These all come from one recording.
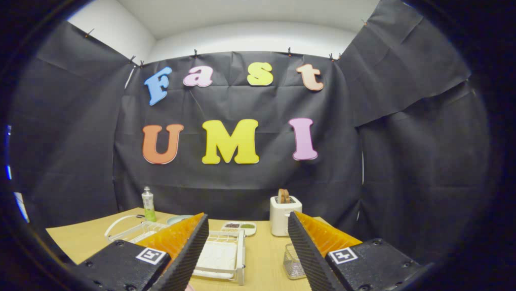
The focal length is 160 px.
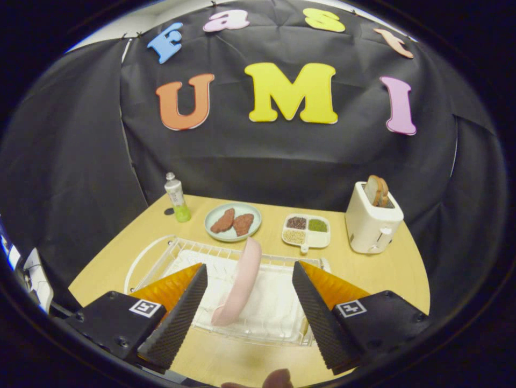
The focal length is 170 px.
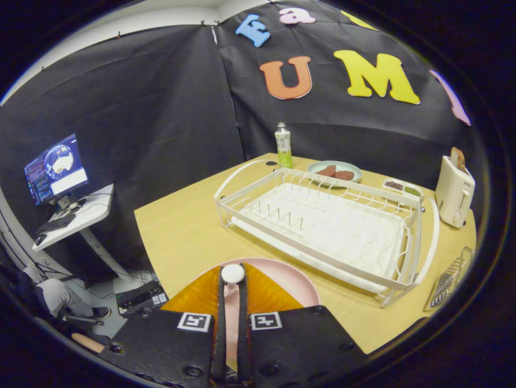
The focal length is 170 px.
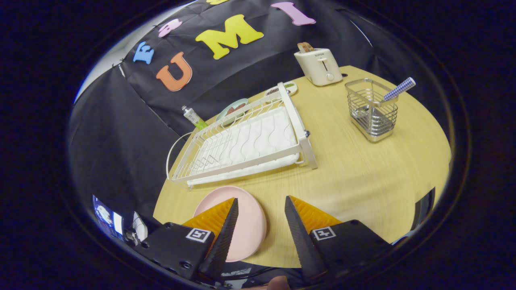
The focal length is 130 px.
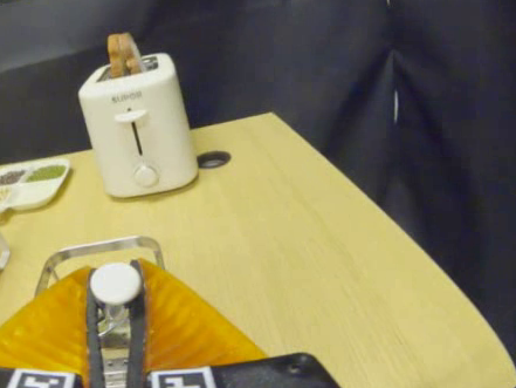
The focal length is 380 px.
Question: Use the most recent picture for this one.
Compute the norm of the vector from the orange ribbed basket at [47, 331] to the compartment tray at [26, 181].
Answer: 19.9 in.

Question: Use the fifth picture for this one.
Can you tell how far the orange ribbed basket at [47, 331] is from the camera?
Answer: 3.6 in.

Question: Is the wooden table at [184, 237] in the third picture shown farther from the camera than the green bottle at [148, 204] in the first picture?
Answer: No.

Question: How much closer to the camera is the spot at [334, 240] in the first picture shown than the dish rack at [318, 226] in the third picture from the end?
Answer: 10.4 in.

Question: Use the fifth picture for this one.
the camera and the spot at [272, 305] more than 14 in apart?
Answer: No.

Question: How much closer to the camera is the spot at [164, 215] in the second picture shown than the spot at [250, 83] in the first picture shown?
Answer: 13.9 in.

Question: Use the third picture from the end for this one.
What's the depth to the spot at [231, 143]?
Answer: 41.6 in.

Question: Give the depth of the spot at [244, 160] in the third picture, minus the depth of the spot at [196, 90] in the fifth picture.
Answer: 18.7 in.

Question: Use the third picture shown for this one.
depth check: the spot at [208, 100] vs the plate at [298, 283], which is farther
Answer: The spot at [208, 100].

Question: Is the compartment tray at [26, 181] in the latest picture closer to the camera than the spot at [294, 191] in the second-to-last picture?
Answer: No.

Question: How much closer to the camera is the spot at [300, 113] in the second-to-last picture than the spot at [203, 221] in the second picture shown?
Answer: 10.0 in.

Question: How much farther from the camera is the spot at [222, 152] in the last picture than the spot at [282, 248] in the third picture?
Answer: 10.8 in.

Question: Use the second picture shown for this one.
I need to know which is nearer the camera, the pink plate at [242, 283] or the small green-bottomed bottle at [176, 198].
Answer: The pink plate.

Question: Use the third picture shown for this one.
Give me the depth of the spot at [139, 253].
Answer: 35.7 in.

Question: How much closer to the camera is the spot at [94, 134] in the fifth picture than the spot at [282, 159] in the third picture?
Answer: 11.1 in.

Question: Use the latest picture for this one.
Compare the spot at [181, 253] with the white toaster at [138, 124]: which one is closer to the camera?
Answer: The spot at [181, 253].

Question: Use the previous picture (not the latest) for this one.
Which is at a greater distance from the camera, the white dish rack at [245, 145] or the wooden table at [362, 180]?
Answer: The white dish rack.

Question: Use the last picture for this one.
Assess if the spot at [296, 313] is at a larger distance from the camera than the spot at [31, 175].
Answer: No.

